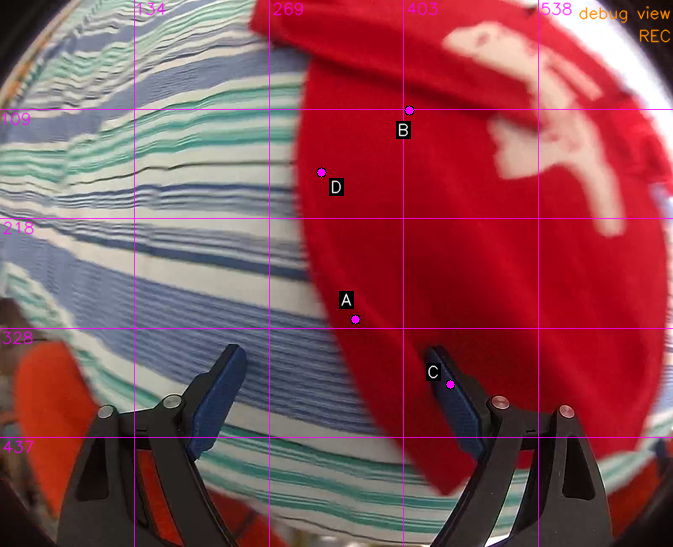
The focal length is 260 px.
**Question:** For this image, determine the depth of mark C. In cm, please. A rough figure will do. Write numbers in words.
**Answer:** nine centimetres

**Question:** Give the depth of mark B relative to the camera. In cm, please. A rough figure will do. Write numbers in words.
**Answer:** twelve centimetres

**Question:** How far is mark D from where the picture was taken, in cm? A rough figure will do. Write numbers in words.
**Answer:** thirteen centimetres

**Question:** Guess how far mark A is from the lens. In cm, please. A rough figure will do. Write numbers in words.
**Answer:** twelve centimetres

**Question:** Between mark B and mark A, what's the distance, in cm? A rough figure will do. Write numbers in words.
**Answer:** twelve centimetres

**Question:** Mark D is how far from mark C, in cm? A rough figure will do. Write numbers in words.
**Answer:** twelve centimetres

